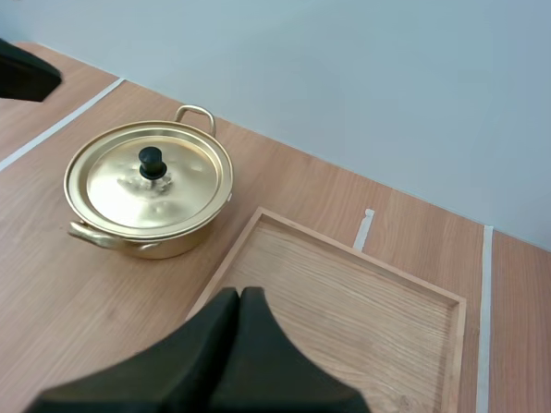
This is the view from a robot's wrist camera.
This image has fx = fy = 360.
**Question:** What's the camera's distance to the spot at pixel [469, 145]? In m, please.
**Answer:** 0.424 m

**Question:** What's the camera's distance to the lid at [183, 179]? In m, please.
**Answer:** 0.378 m

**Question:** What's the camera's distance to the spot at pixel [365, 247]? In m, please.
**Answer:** 0.447 m

